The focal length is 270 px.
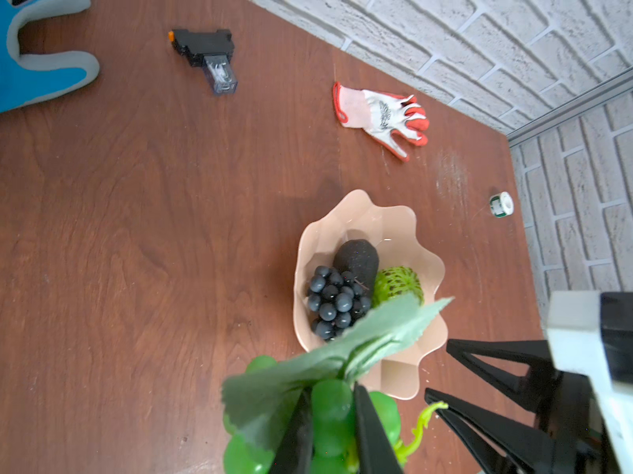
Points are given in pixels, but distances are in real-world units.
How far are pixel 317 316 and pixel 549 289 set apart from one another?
734 mm

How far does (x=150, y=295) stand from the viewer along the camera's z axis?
0.933 ft

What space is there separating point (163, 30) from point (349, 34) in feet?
0.98

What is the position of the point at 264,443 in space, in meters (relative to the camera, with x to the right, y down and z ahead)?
(-0.017, 0.064, 0.088)

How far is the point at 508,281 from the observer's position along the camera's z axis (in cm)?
60.0

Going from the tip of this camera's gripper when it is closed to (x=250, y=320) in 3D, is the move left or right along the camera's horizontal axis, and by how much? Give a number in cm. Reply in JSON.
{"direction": "left", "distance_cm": 8.4}

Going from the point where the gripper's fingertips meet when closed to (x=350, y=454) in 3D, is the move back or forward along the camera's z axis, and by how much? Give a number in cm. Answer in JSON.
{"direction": "back", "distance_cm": 1.7}

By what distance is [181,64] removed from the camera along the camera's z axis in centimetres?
35.1

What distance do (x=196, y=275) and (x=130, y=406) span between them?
124mm

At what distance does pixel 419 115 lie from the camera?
0.52 meters

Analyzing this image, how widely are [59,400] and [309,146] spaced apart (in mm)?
376

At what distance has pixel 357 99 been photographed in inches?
18.49

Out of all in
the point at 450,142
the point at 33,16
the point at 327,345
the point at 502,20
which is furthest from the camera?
the point at 450,142

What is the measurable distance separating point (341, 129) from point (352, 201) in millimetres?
158

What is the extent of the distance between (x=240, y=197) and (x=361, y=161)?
218 millimetres

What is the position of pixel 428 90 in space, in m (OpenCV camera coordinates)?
(0.257, -0.313, 0.595)

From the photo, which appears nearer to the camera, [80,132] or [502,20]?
[80,132]

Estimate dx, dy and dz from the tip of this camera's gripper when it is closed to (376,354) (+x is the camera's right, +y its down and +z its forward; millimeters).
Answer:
(14, -12, 1)

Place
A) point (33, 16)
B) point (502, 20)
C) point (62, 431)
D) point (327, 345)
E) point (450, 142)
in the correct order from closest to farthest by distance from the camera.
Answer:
point (327, 345)
point (62, 431)
point (33, 16)
point (502, 20)
point (450, 142)

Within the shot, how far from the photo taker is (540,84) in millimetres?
584

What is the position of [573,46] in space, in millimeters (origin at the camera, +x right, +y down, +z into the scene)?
(511, -356, 496)

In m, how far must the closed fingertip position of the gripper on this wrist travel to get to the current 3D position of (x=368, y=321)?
0.03

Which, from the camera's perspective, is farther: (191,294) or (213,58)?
(213,58)

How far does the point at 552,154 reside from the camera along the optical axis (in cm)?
68.8

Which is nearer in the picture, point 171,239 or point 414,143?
point 171,239

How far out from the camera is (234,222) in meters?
0.34

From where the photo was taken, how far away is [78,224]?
0.892ft
